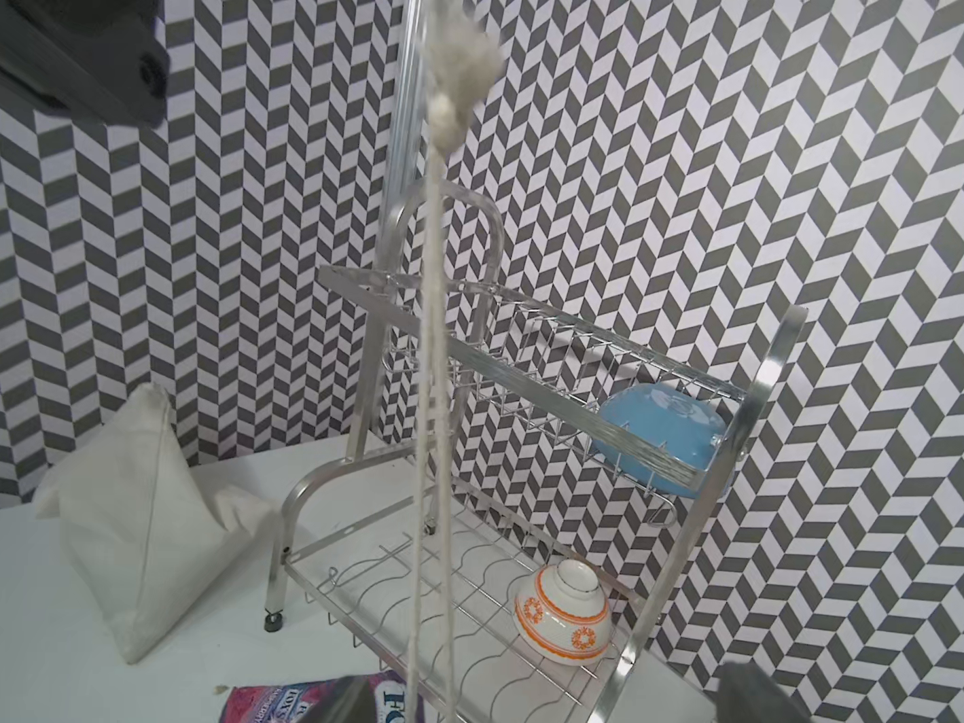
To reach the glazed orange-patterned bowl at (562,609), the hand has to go right.
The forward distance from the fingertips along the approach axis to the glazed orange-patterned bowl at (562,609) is 28 cm.
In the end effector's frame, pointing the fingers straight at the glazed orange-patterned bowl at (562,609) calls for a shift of 5 cm right and 29 cm down.
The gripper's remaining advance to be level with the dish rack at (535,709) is 24 cm.
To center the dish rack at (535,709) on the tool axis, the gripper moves 2 cm right and 37 cm down.
